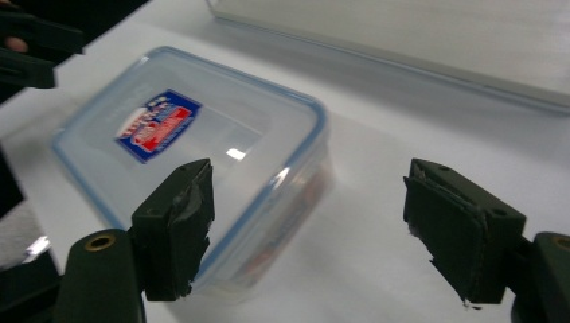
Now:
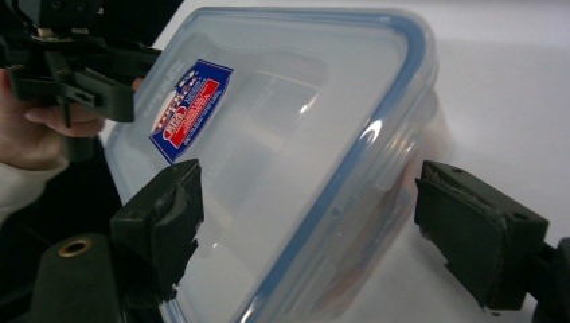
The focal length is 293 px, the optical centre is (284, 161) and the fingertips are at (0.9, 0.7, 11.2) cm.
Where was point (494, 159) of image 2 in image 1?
[355, 191]
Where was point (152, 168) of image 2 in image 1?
[121, 166]
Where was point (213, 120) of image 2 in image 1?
[185, 137]
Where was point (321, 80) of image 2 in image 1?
[266, 128]
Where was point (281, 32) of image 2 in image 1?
[239, 88]
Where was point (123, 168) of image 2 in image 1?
[76, 163]
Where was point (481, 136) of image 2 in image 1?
[350, 176]
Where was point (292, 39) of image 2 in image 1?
[246, 95]
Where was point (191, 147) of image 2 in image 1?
[164, 153]
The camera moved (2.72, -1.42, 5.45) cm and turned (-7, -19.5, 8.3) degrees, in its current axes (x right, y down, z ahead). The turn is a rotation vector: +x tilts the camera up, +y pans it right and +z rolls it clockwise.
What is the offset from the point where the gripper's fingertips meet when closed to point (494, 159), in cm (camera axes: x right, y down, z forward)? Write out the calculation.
Match in image 1: (355, 191)
Lens distortion: small
Corrected for the turn = (355, 191) rotated by (7, 19.5, -8.3) degrees = (476, 137)
Disparity in y = 137 − 159 = -22 px
Pixels from centre = 137 − 161 = -24 px
Depth = (focal length × move down − pixels from centre × move ahead) / disparity = (293 × (-1.42) − (-24) × 5.45) / (-22) = (-416.06 − (-130.8)) / (-22) = -285.26 / (-22) = 13.0 cm
Right of the camera = (x − centre x) × depth / focal length = (494 − 284) × 13.0 / 293 = 9.3 cm
Down from the camera = (y − centre y) × depth / focal length = (159 − 161) × 13.0 / 293 = -0.1 cm
Offset = (right, down, depth) − fingertips = (9.3, -0.1, 13.0) − (0.9, 0.7, 11.2) = (8.4, -0.8, 1.8) cm
Is that point where the fingertips would close? no
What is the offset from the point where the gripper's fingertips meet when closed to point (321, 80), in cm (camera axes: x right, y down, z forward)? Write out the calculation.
Match in image 1: (266, 128)
Lens distortion: small
Corrected for the turn = (266, 128) rotated by (7, 19.5, -8.3) degrees = (361, 85)
Disparity in x = 361 − 321 = 40 px
Pixels from centre = 361 − 284 = 77 px
Depth = (focal length × move right − pixels from centre × move ahead) / disparity = (293 × 2.72 − 77 × 5.45) / 40 = (796.96 − 419.65) / 40 = 377.31 / 40 = 9.4 cm
Right of the camera = (x − centre x) × depth / focal length = (321 − 284) × 9.4 / 293 = 1.2 cm
Down from the camera = (y − centre y) × depth / focal length = (80 − 161) × 9.4 / 293 = -2.6 cm
Offset = (right, down, depth) − fingertips = (1.2, -2.6, 9.4) − (0.9, 0.7, 11.2) = (0.3, -3.3, -1.8) cm
Is that point where the fingertips would close? no
